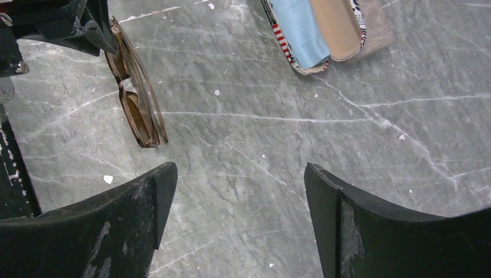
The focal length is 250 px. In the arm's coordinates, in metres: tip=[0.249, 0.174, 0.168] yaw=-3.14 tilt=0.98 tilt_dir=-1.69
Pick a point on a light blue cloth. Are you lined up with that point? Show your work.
Light blue cloth: at (292, 11)
Where the gripper would land, going straight down: (222, 166)
Error right in the image ≈ 0.084 m
Error up in the image ≈ 0.196 m
Image right, in the arm's axes = (cos(yaw), sin(yaw)) = (cos(-3.14), sin(-3.14)) = (-1.000, -0.002)
Image up, in the arm's axes = (-sin(yaw), cos(yaw)) = (0.002, -1.000)
Move = error right · image right + error up · image up = 0.084 · (-1.000, -0.002) + 0.196 · (0.002, -1.000) = (-0.084, -0.196) m
Goal = tip + move = (0.249, 0.174) + (-0.084, -0.196) = (0.165, -0.022) m
Distance to move = √((-0.084)² + (-0.196)²) = 0.213 m
Lined up (within 0.02 m)? 0.213 ≥ 0.02, so no
